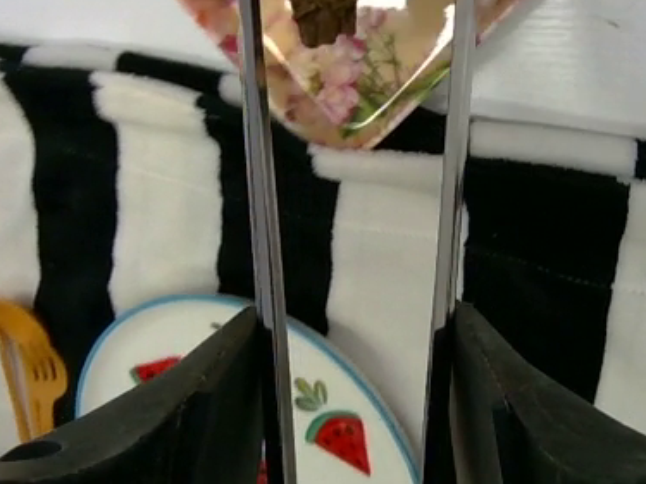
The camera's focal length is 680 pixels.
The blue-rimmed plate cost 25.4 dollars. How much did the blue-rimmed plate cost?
The blue-rimmed plate cost 25.4 dollars.
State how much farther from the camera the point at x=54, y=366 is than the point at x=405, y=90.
The point at x=54, y=366 is farther by 13.3 cm.
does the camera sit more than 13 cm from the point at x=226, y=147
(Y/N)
Y
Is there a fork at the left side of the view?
Yes, an orange-yellow one.
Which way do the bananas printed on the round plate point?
Those are watermelon slices, not bananas.
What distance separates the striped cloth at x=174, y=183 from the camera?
I'd estimate 32.4 cm.
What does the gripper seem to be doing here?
It seems to be reaching toward a brown item on a shiny floral dish.
